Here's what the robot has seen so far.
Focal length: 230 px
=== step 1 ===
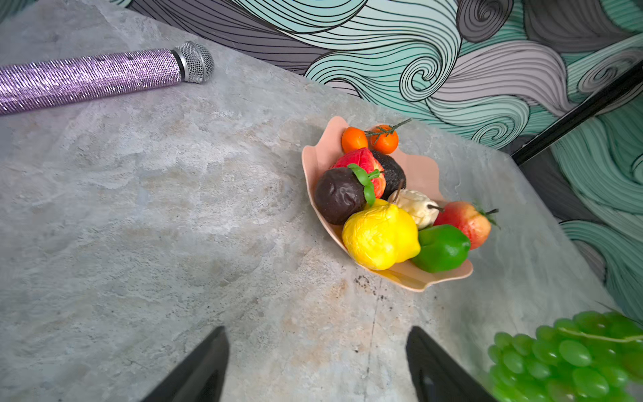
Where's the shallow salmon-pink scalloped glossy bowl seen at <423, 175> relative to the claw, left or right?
Right
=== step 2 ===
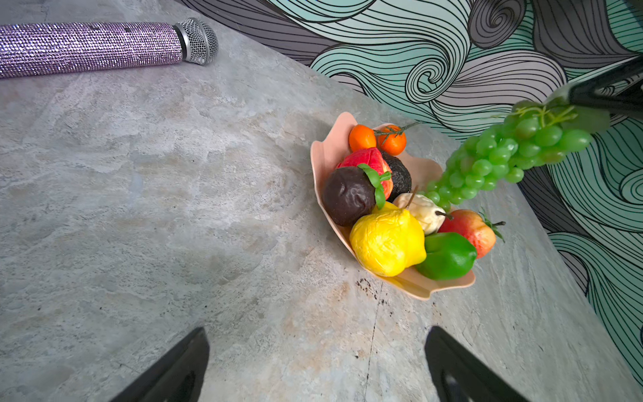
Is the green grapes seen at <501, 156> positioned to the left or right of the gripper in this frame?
Right
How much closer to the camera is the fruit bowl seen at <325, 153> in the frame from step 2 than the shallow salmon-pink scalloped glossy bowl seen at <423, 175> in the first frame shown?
3.2 inches
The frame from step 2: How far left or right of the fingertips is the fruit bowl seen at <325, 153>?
Right 0.6 inches
